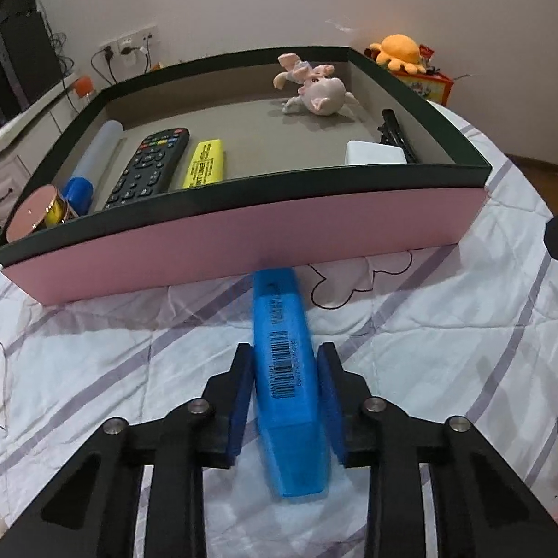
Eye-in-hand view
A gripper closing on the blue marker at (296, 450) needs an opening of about 24 mm.
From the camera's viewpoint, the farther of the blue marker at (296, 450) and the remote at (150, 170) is the remote.
